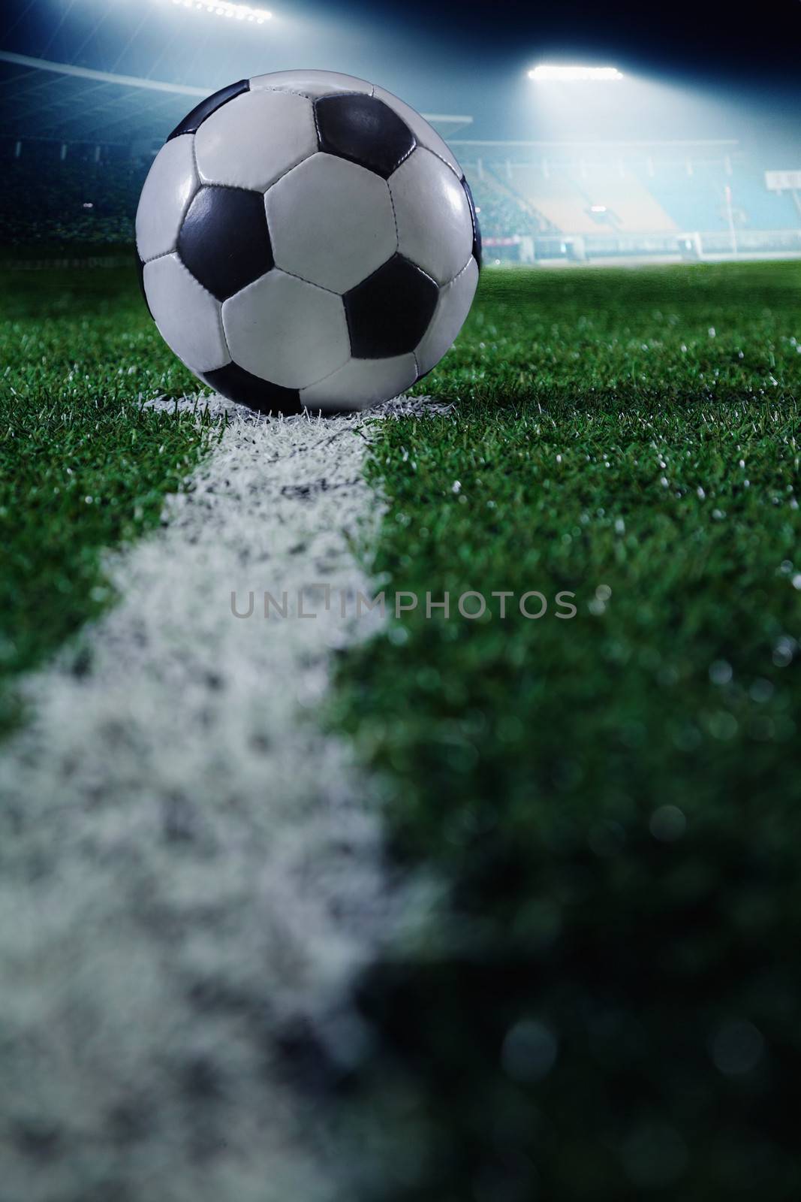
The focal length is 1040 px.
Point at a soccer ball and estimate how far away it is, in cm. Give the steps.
Location: (306, 242)
Opposite edges: (184, 119), (432, 366)
Size in the image = √((432 - 184)² + (366 - 119)²) = 350 px
Physical size ≈ 22.0 cm
Depth = focal length × physical size / size in the image = 1040 × 22.0 / 350 = 65.4 cm
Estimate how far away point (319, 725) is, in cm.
38.7
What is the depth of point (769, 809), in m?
0.347
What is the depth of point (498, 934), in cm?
31.9
